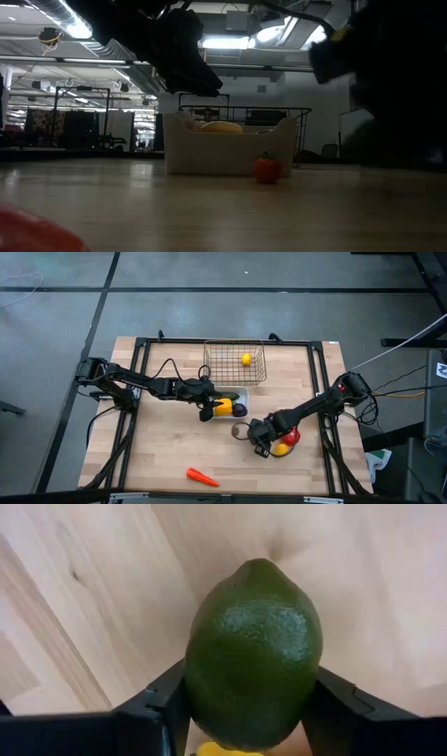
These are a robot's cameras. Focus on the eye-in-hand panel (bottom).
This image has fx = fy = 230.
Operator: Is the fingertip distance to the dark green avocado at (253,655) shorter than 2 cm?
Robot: nope
